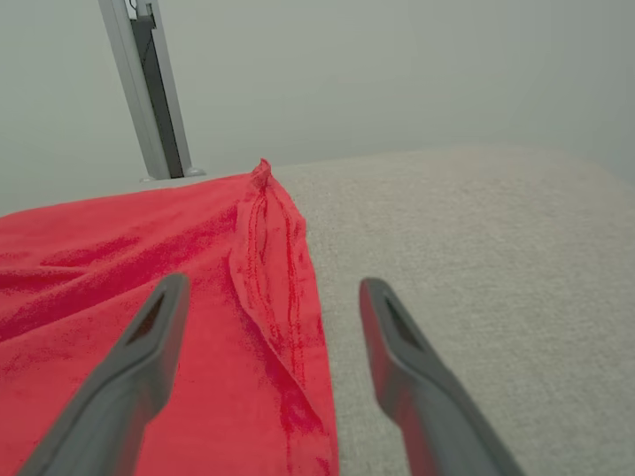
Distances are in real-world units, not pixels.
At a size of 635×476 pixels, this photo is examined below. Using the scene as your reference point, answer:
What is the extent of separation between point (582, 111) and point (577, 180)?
1.871ft

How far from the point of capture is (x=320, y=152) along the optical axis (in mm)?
805

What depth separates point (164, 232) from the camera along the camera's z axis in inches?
11.25

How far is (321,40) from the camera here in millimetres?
725

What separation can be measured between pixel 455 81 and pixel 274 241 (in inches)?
24.65

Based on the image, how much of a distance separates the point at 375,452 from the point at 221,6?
68.9 cm

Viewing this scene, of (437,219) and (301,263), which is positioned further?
(437,219)

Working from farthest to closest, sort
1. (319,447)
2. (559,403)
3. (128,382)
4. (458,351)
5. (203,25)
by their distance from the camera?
1. (203,25)
2. (458,351)
3. (559,403)
4. (319,447)
5. (128,382)

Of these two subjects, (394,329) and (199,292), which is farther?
(199,292)

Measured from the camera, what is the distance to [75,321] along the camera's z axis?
0.21 meters

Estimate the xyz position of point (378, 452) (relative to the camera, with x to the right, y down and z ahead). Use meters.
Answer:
(0.024, 0.083, 0.162)

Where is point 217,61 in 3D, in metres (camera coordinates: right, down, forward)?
(-0.157, -0.274, 0.713)

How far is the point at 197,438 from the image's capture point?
160mm

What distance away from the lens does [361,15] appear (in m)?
0.72

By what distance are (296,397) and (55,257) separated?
7.11 inches

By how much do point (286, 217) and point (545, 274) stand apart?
162 millimetres

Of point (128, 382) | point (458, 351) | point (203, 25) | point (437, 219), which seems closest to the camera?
point (128, 382)

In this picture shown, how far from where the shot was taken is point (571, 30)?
77.9cm

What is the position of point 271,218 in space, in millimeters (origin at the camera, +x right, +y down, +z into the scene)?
(-32, -14, 302)

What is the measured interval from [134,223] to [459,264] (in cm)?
21.9

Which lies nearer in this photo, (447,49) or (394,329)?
(394,329)

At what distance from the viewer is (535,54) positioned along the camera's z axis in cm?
78.8

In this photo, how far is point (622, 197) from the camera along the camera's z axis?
0.35m
